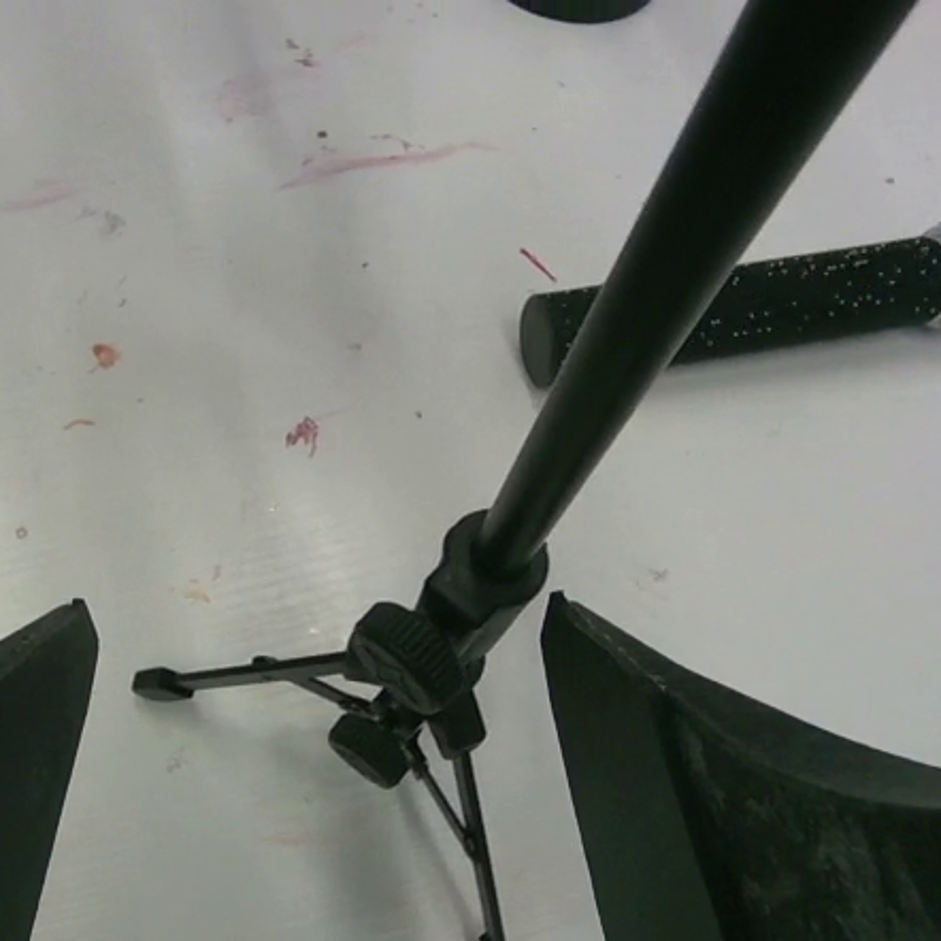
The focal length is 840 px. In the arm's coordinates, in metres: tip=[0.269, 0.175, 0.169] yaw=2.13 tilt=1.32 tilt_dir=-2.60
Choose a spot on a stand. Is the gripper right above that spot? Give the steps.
Stand: pixel (797, 58)
Going straight down, the gripper lands at: (291, 770)
Gap right in the image ~ 0.029 m
Gap up in the image ~ 0.009 m
Image right, in the arm's axes = (cos(yaw), sin(yaw)) = (cos(2.13), sin(2.13)) = (-0.531, 0.848)
Image up, in the arm's axes = (-sin(yaw), cos(yaw)) = (-0.848, -0.531)
Move = gap right * image right + gap up * image up = 0.029 * (-0.531, 0.848) + 0.009 * (-0.848, -0.531) = (-0.023, 0.020) m
New position = tip + move = (0.269, 0.175) + (-0.023, 0.020) = (0.246, 0.195) m
Distance to move = sqrt((-0.023)**2 + 0.020**2) = 0.030 m
Lined up (within 0.02 m)? 0.030 >= 0.02, so no
